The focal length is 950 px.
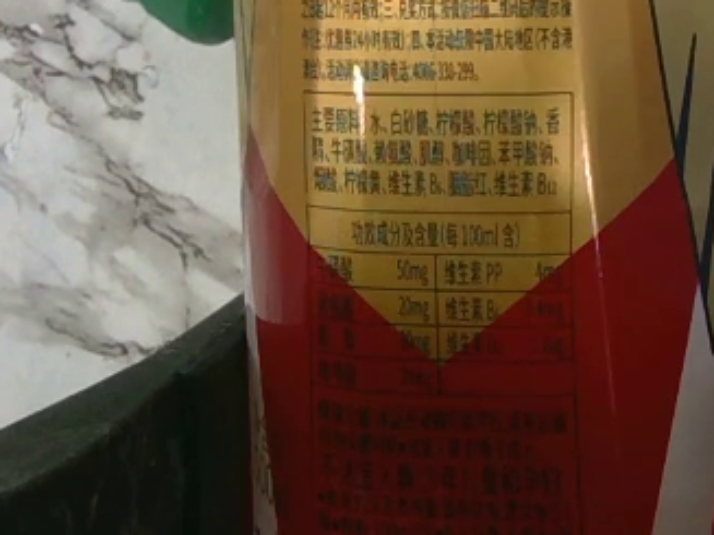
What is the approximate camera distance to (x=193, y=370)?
0.112 metres

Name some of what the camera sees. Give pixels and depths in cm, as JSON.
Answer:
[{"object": "gold-and-red bottle", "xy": [485, 90], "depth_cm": 9.3}]

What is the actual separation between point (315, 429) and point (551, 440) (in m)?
0.026

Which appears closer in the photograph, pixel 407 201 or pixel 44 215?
pixel 407 201

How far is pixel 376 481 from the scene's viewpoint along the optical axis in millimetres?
106

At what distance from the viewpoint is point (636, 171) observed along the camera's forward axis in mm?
94

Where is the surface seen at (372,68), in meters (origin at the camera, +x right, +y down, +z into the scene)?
(0.002, -0.020, 0.096)

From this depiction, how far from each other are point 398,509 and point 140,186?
143 mm

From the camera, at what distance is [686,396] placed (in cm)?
10.0

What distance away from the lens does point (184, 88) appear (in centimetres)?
22.1

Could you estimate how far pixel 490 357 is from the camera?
0.325ft

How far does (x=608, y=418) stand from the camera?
3.88 inches

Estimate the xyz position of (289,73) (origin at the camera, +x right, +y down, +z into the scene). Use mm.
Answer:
(-7, -20, 102)

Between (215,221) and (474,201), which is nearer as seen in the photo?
(474,201)

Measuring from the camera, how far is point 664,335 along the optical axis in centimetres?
9.8

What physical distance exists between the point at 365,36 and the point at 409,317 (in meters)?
0.029

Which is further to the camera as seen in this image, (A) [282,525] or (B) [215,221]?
(B) [215,221]
